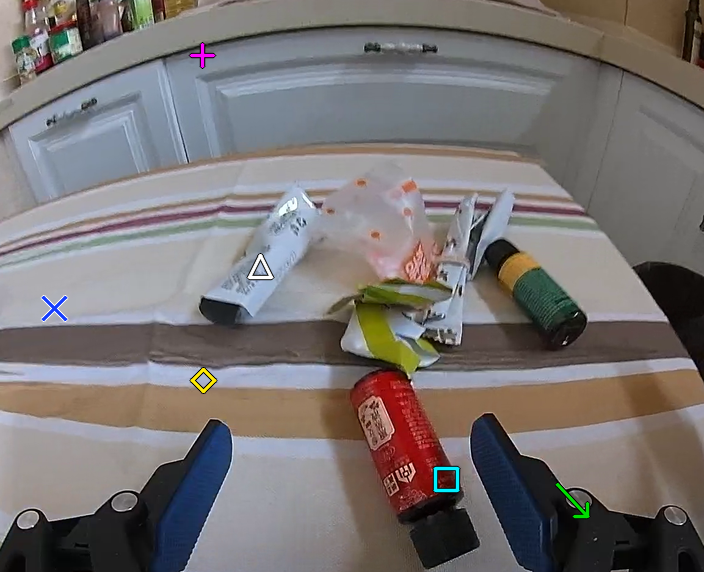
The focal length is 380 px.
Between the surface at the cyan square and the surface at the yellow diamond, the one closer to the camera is the surface at the cyan square.
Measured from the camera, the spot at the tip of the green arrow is 5.8 centimeters away.
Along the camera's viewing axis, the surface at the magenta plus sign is 50.2 centimeters out.
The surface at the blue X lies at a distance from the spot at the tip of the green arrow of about 29.7 centimeters.
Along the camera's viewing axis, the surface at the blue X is 19.9 centimeters out.
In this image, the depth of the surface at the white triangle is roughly 17.7 centimeters.
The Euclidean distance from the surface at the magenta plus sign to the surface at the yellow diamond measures 58.0 centimeters.
